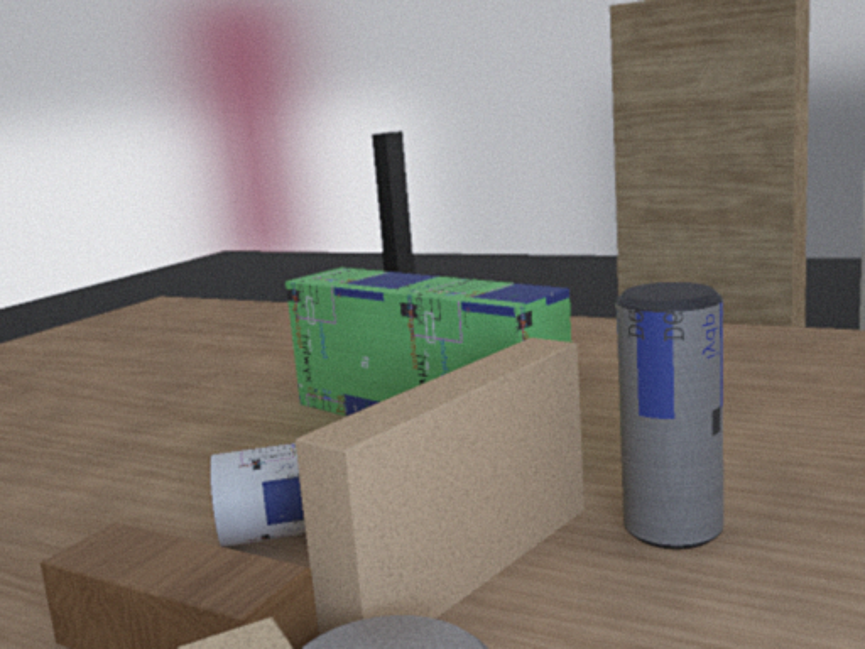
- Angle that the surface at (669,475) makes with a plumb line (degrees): 0
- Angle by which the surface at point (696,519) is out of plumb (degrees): 0
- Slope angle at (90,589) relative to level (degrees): 90
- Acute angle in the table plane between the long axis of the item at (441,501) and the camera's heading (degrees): 41
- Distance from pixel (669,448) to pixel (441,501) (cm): 12.3
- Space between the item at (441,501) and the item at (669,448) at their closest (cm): 2.7
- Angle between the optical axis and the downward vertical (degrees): 76
